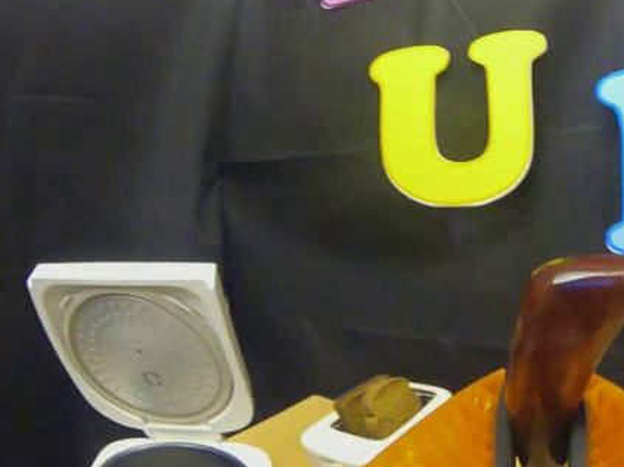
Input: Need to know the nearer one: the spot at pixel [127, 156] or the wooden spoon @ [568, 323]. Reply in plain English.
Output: The wooden spoon @ [568, 323], it seems.
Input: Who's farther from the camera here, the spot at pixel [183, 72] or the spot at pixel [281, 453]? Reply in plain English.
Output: I'd go with the spot at pixel [183, 72].
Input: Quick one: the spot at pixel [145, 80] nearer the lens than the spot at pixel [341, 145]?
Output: no
